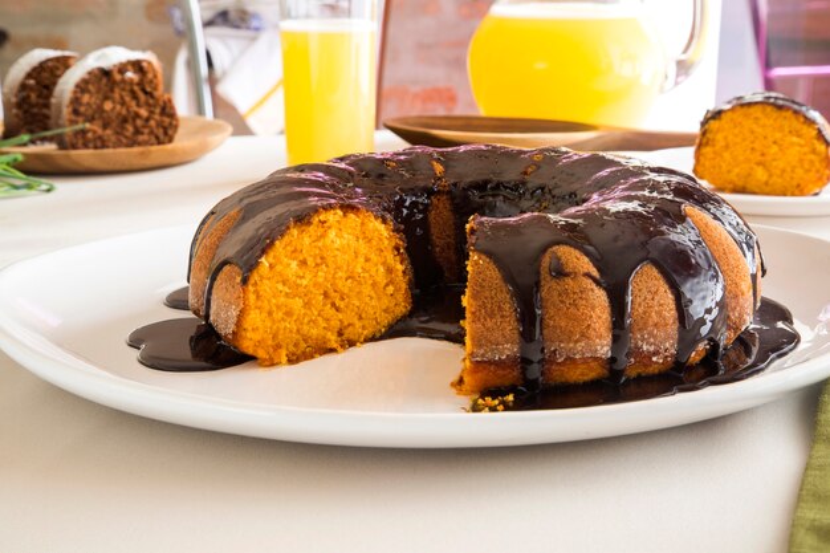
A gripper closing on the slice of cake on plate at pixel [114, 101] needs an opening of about 8.0 cm.
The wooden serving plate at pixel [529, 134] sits 91.7 cm from the camera.
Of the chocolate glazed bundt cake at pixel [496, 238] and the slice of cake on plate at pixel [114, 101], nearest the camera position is the chocolate glazed bundt cake.
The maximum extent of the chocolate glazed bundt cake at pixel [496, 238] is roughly 25.3 cm.
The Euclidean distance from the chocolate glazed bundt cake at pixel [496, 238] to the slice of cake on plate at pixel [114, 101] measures 44.5 cm.
